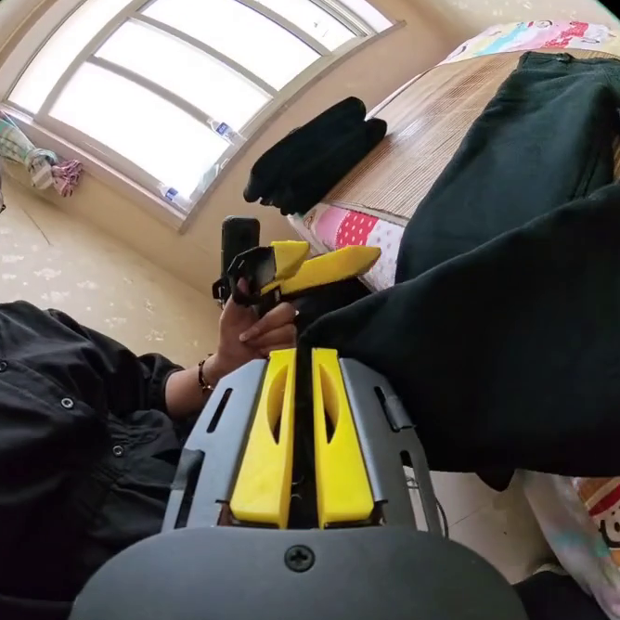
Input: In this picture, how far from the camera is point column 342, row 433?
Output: 7.4 cm.
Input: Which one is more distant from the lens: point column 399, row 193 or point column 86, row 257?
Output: Point column 86, row 257.
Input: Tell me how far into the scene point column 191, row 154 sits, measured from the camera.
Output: 140.9 cm.
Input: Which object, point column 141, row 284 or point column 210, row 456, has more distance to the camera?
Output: Point column 141, row 284.
